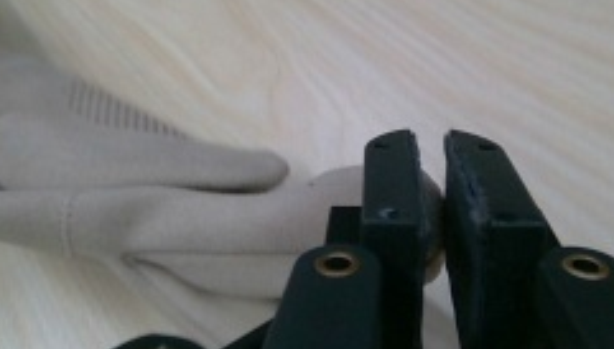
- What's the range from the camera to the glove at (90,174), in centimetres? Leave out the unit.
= 19.4
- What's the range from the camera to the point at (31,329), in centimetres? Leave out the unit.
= 18.1
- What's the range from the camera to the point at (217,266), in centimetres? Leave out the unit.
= 16.2
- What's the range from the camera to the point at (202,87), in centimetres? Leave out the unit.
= 22.8
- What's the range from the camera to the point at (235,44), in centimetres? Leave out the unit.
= 24.0
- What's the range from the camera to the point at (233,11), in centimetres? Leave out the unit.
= 25.3
